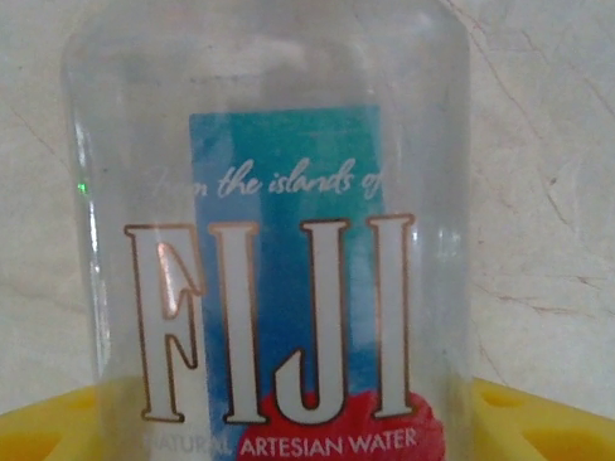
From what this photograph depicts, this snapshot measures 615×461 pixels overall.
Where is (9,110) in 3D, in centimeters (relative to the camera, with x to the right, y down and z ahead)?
(-7.8, -3.1, 12.4)

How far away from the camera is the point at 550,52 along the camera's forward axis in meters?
0.111

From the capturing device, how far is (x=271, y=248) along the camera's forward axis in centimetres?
6.6

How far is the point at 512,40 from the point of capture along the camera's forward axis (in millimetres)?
111

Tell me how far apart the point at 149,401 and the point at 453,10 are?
0.332ft

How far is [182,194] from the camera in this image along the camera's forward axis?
6.7 cm

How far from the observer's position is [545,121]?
114mm

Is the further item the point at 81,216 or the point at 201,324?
the point at 81,216

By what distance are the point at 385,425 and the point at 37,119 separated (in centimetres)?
11.2

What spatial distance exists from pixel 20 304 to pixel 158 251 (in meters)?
0.090

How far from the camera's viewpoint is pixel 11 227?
0.130 m

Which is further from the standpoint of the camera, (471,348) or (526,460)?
(471,348)

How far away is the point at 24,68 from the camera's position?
12.1cm

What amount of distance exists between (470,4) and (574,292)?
0.234ft

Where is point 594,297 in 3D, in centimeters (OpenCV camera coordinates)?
(6.8, 1.6, 12.0)

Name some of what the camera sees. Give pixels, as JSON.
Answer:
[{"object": "clear Fiji plastic bottle", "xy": [265, 164]}]

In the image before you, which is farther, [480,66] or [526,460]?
[480,66]

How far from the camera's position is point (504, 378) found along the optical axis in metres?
0.126
